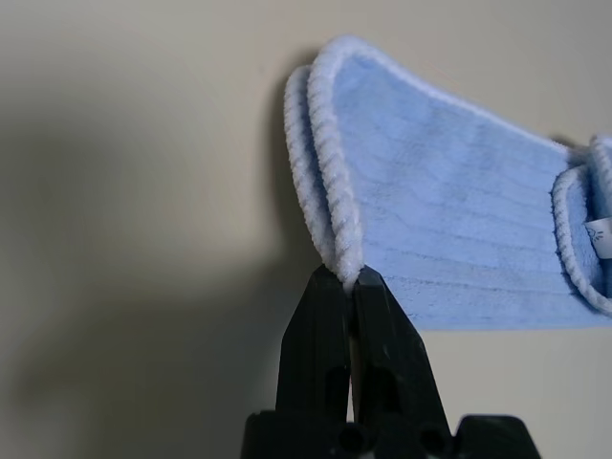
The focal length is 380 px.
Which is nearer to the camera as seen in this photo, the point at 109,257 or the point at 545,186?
the point at 109,257

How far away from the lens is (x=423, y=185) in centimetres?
16.5

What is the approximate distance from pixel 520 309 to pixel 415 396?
15.2 centimetres

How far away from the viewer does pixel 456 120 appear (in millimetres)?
181

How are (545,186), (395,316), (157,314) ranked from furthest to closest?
(545,186) → (157,314) → (395,316)

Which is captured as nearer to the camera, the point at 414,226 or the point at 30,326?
the point at 30,326

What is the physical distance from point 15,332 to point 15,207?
3.6cm

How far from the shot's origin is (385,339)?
0.08m

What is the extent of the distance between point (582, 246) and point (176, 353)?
24.3cm

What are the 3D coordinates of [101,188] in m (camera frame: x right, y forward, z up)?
(-0.066, 0.122, 0.014)

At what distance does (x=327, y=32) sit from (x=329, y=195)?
105 mm

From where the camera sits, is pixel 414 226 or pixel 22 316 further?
pixel 414 226

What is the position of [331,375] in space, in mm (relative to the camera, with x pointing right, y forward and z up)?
(5, 76, -29)

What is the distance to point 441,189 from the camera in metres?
0.17

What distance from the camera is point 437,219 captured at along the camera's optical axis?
16.7 centimetres

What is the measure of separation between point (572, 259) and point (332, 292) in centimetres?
18.6

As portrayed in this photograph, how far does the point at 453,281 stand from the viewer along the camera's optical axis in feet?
0.55

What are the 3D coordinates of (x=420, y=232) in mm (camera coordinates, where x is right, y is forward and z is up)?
(48, 161, 0)

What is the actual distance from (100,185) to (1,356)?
0.06 m

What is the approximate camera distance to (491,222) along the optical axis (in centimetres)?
18.7

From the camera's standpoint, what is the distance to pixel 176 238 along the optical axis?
0.13 metres

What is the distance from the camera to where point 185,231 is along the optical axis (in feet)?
0.44

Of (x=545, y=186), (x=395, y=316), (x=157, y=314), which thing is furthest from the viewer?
(x=545, y=186)
